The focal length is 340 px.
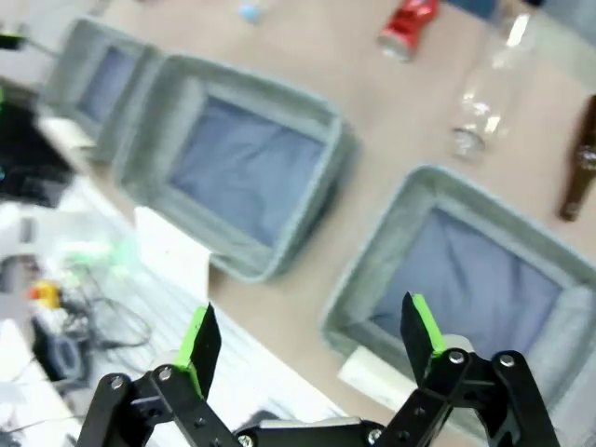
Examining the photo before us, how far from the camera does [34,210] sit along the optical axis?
0.588m

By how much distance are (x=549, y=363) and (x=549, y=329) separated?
43 millimetres

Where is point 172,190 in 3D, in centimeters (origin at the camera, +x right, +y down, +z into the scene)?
(-19.6, -6.2, 50.7)

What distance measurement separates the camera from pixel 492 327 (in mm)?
356

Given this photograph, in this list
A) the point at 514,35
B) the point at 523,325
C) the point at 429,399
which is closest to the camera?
the point at 429,399

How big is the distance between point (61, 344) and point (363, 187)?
83.2cm

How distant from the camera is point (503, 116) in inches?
15.18

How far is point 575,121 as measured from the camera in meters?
0.351

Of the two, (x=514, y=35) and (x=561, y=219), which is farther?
(x=514, y=35)

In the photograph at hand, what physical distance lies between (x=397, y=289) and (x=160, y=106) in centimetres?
42.1

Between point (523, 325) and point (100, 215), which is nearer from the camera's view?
point (523, 325)

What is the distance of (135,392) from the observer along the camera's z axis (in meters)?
0.093

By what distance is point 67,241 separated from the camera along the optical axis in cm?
65.4

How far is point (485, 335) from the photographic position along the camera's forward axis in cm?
35.8

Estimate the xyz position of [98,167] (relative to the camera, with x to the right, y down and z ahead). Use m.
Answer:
(-0.369, -0.116, 0.548)

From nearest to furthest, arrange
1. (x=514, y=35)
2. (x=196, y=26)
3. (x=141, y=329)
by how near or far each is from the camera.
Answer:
(x=514, y=35)
(x=196, y=26)
(x=141, y=329)

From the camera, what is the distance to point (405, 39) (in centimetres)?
39.0

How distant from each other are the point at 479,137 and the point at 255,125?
314mm

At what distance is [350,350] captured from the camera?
1.135 ft

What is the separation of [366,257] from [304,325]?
0.133 m

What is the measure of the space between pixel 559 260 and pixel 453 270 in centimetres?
13.3

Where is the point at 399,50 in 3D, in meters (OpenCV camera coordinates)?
(0.143, -0.250, 0.415)

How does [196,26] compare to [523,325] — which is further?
[196,26]
